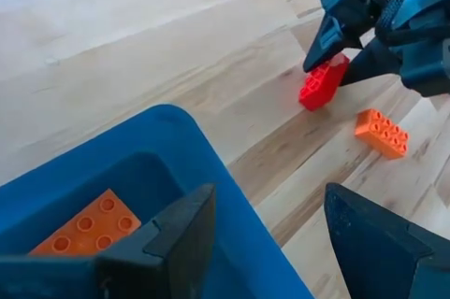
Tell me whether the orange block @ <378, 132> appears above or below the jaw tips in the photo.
The orange block @ <378, 132> appears above the jaw tips in the photo.

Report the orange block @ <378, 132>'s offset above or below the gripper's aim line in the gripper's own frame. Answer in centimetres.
It's 4.5 cm down in the gripper's frame.

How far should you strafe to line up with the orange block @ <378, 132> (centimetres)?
I'd say 13.4 cm to the right.

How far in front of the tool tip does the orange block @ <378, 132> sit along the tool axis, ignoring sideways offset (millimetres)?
I'd say 224 mm.

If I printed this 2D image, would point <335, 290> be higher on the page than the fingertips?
No.

